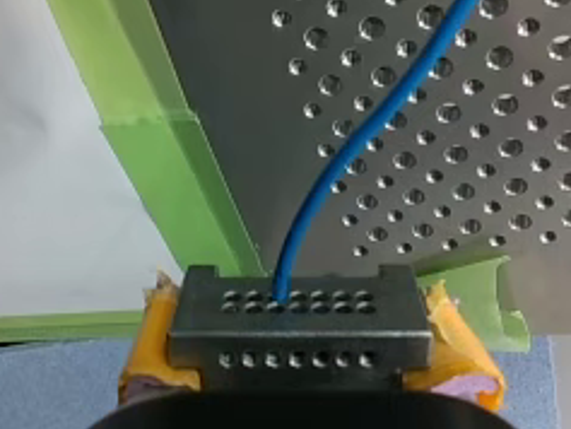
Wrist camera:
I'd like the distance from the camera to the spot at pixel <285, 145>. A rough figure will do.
~30 cm.
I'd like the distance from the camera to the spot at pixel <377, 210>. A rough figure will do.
~32 cm.
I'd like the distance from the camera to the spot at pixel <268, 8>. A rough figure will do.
~26 cm.
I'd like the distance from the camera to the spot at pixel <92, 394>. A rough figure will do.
~46 cm.
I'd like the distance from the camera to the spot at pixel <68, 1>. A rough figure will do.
~27 cm.
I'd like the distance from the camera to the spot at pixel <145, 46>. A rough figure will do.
~28 cm.
